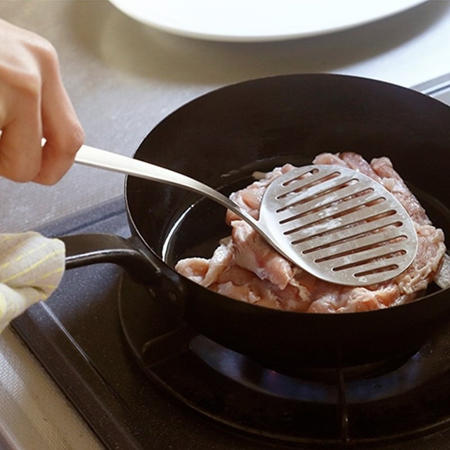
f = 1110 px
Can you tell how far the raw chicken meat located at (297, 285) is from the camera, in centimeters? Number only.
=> 61.1
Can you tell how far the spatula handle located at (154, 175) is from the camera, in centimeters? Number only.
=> 59.6
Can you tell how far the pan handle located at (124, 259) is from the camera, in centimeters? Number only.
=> 55.5
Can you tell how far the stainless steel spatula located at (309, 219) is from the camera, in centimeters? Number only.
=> 64.2
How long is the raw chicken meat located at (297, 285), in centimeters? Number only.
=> 15.1
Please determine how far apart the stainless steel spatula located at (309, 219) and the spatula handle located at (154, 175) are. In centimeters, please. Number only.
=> 10.1
